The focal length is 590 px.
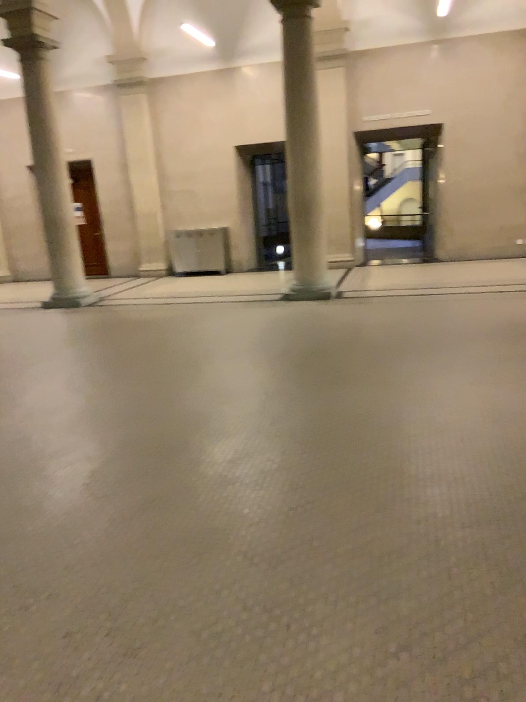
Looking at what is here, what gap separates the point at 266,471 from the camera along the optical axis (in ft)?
11.2

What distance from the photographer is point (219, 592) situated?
238 centimetres

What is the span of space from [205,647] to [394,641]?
2.20 ft

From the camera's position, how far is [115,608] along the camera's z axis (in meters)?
2.34

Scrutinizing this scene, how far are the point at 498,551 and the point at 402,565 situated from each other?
431mm

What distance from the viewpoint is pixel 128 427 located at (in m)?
4.24

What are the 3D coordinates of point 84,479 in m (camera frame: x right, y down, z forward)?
(-1.05, 0.81, 3.47)

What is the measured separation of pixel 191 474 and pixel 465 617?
175 centimetres

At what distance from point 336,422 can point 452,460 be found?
91cm

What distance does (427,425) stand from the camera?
3.90 meters

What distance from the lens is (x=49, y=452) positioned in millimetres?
3898

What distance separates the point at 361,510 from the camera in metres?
2.92

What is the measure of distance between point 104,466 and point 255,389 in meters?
1.59

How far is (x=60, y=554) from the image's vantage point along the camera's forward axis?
274 centimetres

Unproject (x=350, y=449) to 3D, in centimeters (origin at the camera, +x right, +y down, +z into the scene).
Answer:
(55, 66, 362)

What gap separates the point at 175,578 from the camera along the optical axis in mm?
2492

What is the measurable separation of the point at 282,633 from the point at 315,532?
2.21 ft

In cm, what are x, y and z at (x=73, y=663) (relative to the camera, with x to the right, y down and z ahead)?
(-66, 113, 206)
